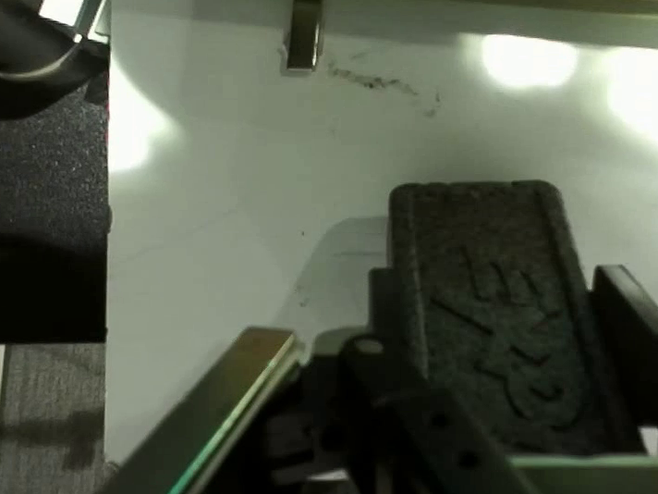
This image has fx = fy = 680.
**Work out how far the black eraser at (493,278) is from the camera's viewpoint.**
6 in

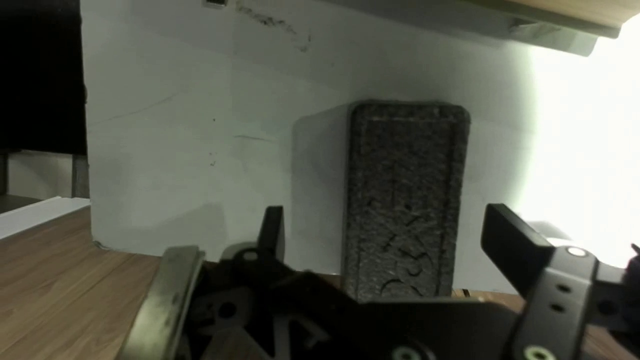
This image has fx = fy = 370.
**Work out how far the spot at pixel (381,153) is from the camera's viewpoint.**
7 in

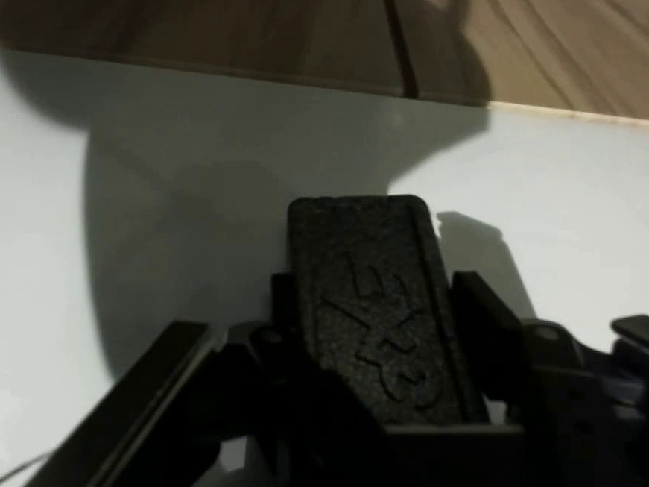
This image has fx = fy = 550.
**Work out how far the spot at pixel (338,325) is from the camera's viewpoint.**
6 in

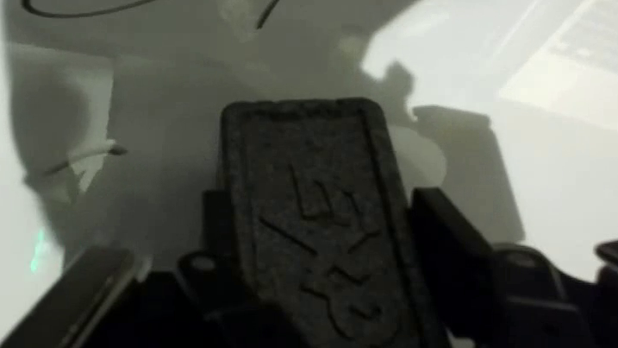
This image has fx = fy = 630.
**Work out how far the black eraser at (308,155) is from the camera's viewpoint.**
7 in

